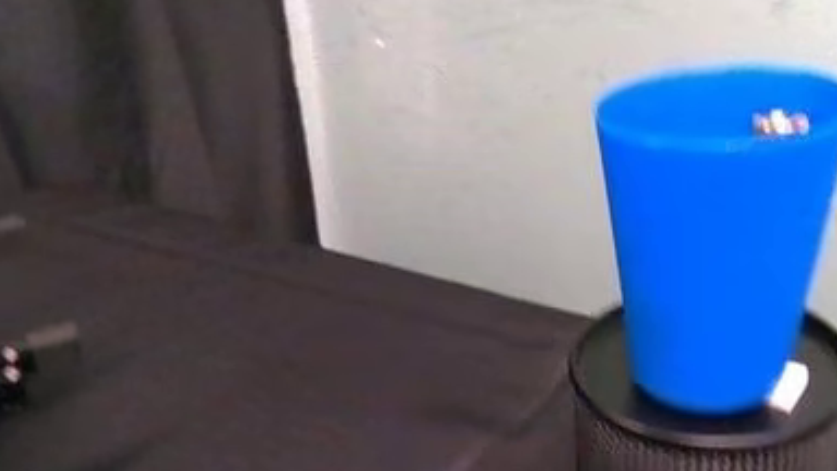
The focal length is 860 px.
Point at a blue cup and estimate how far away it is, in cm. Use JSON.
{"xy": [718, 206], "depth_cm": 19.9}
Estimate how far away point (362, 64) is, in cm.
89.6
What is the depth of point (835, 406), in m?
0.238
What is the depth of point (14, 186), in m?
0.807
